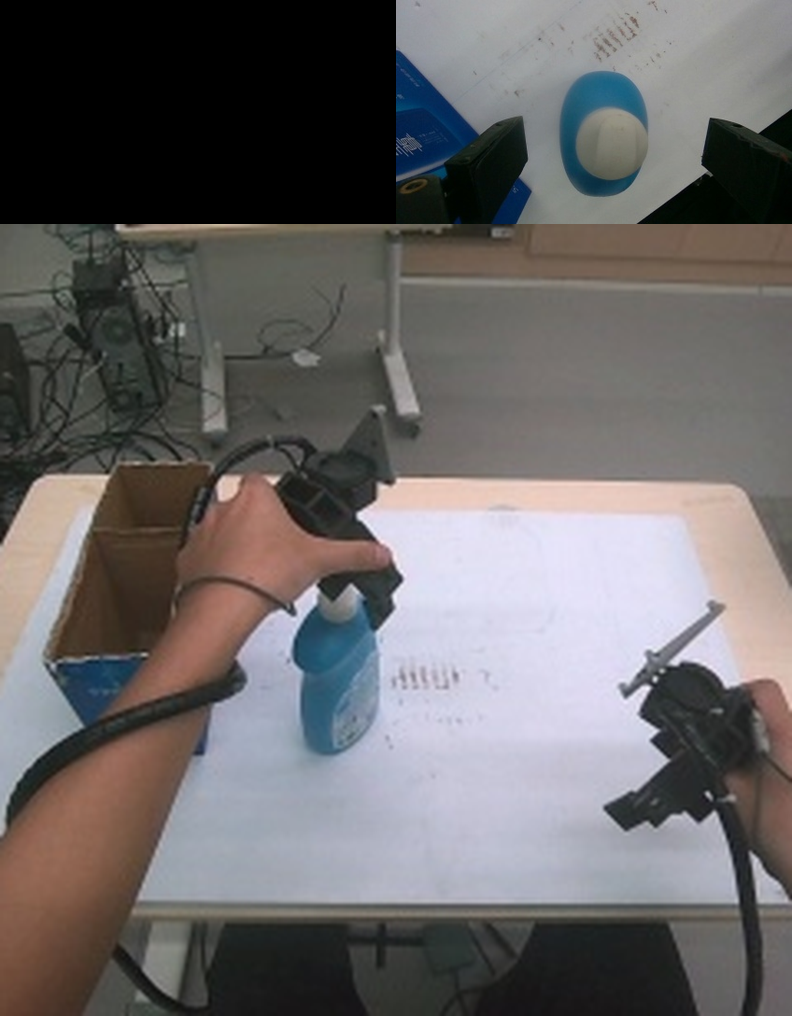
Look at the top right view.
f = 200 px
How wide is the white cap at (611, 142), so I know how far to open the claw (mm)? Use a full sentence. Side to side, the width of the white cap at (611, 142) is about 31 mm.
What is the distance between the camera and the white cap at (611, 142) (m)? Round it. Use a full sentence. The z-distance from the camera to the white cap at (611, 142) is 0.08 m.
